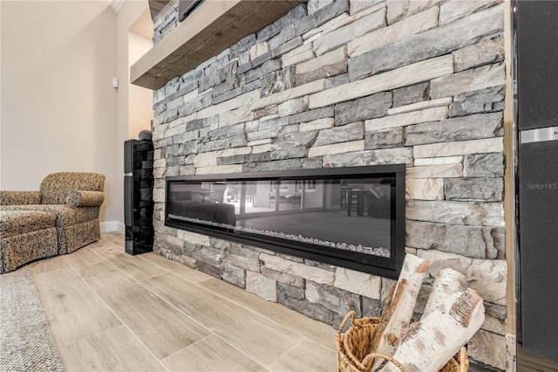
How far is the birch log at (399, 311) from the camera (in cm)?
88.0
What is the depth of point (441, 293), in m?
0.878
